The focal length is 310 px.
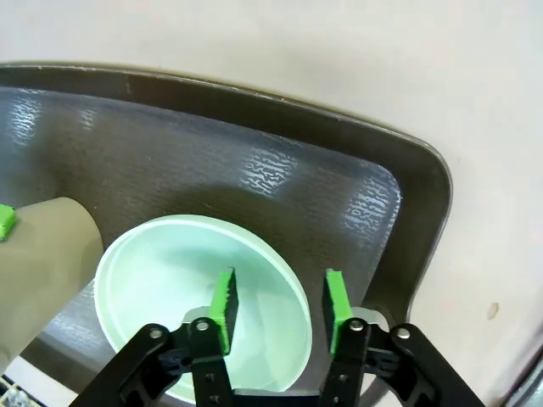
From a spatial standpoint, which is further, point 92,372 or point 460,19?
point 92,372

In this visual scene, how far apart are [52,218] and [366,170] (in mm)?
188

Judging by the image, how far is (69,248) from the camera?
0.157m

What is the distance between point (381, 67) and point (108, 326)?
0.683 ft

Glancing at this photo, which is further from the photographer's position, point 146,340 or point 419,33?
point 419,33

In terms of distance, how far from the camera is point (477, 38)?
0.454 ft

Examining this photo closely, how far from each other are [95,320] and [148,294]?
9.5 centimetres

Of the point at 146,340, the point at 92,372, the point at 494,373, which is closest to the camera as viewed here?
the point at 146,340

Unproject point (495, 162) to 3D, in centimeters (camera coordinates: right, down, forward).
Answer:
(13.7, -3.0, 15.7)

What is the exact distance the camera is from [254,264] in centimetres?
15.5

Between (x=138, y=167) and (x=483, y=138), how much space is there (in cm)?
21.3

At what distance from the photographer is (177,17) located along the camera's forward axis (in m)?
0.154

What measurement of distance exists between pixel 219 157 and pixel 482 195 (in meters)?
0.163

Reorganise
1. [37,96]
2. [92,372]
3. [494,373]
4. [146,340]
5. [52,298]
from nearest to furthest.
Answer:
[146,340]
[52,298]
[37,96]
[494,373]
[92,372]

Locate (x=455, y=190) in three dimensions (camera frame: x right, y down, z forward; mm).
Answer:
(109, -12, 165)

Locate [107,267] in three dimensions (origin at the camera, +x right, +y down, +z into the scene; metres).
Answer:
(-0.089, 0.031, 0.144)

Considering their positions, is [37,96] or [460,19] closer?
[460,19]

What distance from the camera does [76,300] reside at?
20.9 centimetres

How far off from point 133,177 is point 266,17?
125 millimetres

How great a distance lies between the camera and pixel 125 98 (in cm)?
16.2

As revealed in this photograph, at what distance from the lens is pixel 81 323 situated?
21.5 centimetres

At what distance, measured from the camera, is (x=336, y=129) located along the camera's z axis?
14.4cm

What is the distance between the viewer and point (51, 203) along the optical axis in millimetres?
168
